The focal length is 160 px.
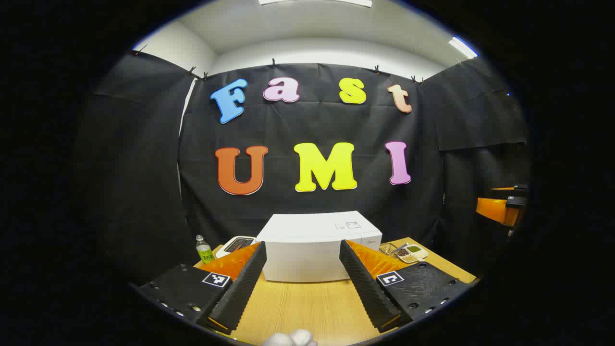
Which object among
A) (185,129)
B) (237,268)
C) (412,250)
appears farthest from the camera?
(185,129)

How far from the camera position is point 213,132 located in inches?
29.75

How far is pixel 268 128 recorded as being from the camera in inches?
30.92

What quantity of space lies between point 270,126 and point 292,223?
1.908 feet

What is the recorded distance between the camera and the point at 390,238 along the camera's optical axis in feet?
2.52

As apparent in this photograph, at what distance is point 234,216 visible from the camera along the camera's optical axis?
0.74m

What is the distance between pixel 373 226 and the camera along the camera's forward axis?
0.44m

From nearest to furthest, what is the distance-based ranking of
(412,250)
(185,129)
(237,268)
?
(237,268), (412,250), (185,129)

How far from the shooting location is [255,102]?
78.6 cm

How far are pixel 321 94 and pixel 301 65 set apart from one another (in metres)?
0.33

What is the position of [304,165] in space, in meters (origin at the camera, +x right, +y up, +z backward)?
(-0.007, 0.060, -0.785)

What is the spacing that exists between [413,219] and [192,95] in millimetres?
1769

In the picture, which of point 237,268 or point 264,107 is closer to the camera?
point 237,268

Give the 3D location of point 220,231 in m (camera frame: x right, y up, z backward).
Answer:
(-0.490, -0.364, -0.728)

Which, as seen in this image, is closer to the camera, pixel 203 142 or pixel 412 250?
pixel 412 250

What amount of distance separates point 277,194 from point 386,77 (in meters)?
1.24

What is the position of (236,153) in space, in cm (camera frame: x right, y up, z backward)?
(-37.1, 13.3, -75.8)

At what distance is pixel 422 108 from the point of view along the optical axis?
74.9cm

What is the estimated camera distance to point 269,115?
2.586 feet

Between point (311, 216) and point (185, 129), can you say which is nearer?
point (311, 216)

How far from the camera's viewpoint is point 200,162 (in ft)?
2.38

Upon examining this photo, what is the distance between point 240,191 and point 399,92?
128.7 cm

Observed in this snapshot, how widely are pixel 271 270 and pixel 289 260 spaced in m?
0.09
